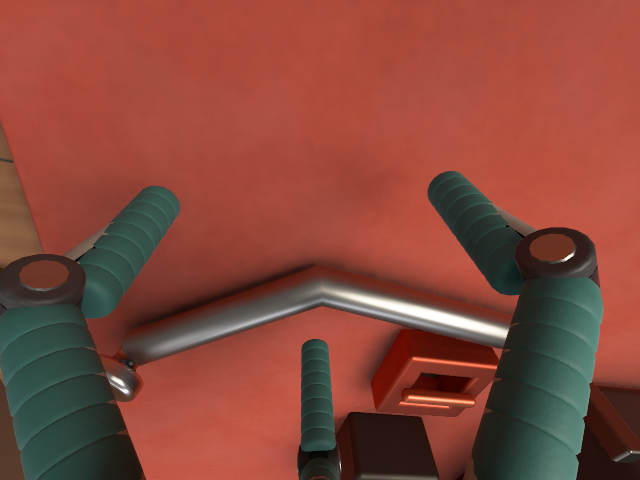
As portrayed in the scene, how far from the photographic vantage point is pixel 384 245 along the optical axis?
0.556 feet

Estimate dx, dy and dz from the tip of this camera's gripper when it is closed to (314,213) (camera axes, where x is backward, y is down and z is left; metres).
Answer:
(-0.026, -0.020, -0.002)

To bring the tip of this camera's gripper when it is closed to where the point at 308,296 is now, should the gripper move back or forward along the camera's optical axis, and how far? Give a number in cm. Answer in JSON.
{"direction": "forward", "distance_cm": 3.0}

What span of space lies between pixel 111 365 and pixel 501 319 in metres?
0.220

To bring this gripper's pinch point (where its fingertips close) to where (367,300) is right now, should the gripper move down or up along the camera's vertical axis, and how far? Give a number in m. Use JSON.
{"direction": "down", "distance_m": 0.024}

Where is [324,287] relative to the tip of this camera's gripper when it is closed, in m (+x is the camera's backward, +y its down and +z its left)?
(-0.029, 0.017, -0.007)

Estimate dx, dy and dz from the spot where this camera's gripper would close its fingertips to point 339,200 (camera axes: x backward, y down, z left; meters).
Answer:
(-0.023, -0.026, -0.014)

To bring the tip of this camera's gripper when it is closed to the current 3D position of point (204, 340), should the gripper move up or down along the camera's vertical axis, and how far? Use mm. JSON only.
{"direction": "down", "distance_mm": 48}

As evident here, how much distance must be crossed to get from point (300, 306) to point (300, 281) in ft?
0.042

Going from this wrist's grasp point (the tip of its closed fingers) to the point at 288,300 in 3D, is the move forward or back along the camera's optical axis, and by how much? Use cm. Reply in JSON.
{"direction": "forward", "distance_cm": 3.2}

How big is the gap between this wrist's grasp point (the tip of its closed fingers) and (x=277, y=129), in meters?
0.054

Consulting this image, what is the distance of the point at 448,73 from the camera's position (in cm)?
12.2

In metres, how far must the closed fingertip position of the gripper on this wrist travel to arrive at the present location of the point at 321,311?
0.078

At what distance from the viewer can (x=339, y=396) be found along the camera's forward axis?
0.257 metres

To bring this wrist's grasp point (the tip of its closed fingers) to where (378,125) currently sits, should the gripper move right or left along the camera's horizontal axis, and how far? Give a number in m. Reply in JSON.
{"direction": "right", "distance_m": 0.029}

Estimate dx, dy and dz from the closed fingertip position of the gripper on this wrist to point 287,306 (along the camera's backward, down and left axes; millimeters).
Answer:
(-33, 27, 12)

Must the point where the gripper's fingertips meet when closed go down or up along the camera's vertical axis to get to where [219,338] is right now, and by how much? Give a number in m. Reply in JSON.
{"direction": "down", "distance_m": 0.047}

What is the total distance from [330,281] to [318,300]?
0.011 m

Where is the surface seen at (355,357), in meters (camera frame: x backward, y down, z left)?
(-0.227, 0.084, -0.025)

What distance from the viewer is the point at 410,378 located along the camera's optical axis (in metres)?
0.202
